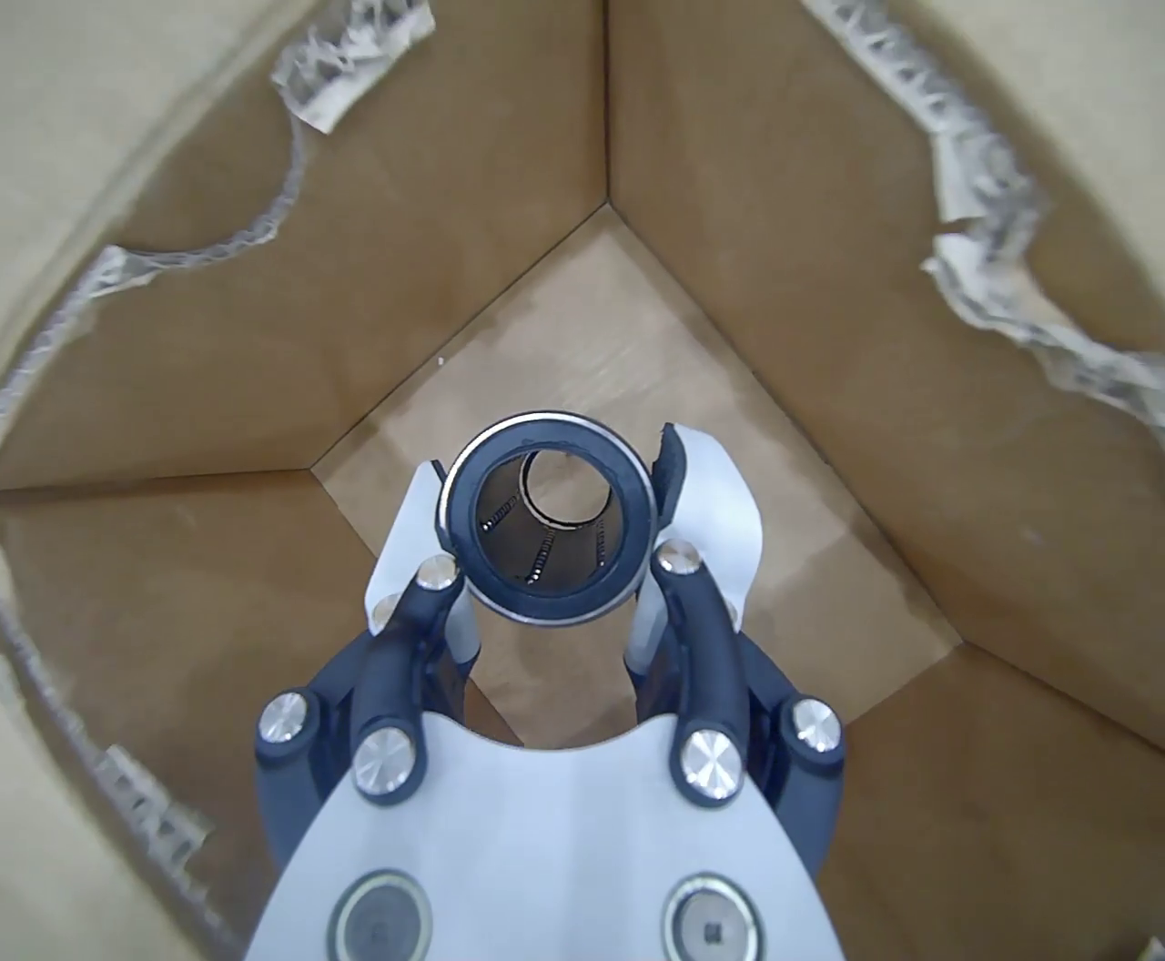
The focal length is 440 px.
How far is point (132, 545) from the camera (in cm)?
13.4
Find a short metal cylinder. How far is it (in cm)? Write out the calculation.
Pixel: (535, 579)
Edges: (493, 426), (610, 609)
Apparent span = sqrt((610 - 493)^2 + (609 - 426)^2) = 217 px
Actual span: about 5.0 cm
Distance = focal length * actual span / apparent span = 440 * 5.0 / 217 = 10.1 cm
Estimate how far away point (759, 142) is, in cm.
10.6
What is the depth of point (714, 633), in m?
0.074
